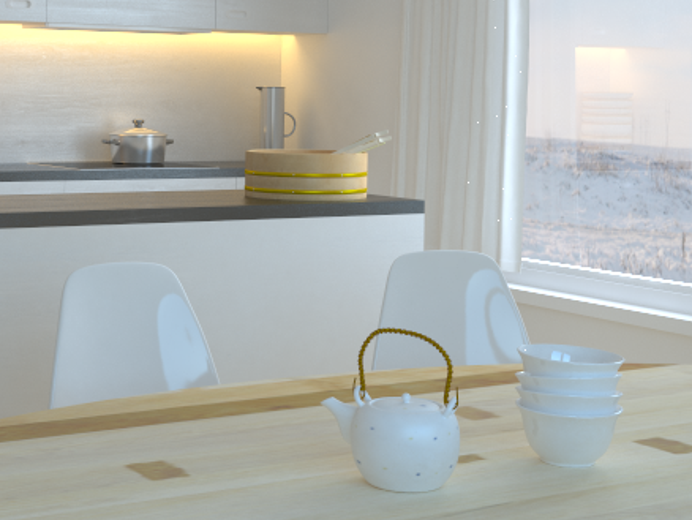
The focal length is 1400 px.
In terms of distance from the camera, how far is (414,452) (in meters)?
1.89

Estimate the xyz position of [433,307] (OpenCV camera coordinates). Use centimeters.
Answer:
(20, 11, 331)

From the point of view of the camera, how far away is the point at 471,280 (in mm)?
3337

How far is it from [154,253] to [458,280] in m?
0.88

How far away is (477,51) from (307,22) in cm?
116

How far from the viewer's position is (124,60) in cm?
623

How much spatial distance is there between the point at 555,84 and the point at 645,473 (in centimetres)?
345

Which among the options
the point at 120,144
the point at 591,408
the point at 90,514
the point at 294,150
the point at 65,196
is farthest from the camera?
the point at 120,144

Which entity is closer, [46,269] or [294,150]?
[46,269]

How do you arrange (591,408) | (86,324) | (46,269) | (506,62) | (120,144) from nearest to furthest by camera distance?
(591,408) → (86,324) → (46,269) → (506,62) → (120,144)

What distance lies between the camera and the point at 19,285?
3520 mm

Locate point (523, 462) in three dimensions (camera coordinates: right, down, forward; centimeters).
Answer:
(25, 29, 211)

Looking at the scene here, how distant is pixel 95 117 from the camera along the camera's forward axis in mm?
6179

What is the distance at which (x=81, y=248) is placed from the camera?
361 centimetres

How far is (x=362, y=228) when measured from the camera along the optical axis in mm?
4132

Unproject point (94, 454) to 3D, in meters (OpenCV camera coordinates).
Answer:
(-0.37, 0.28, 2.05)

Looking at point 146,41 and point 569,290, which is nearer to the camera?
point 569,290

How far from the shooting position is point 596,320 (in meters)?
5.15

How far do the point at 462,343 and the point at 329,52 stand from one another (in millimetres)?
3298

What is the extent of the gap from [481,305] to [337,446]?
1.24 m

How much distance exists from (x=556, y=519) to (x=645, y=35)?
3446 millimetres

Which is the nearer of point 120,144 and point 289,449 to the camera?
point 289,449

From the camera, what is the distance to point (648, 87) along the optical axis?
5.00 m
